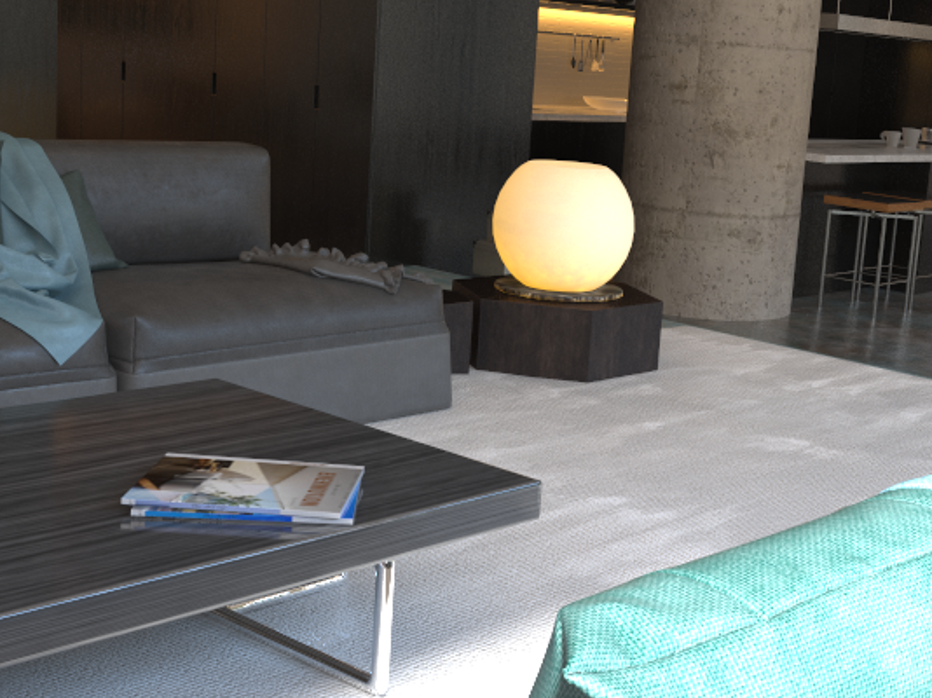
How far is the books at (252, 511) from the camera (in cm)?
240.2
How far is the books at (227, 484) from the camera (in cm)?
240.4
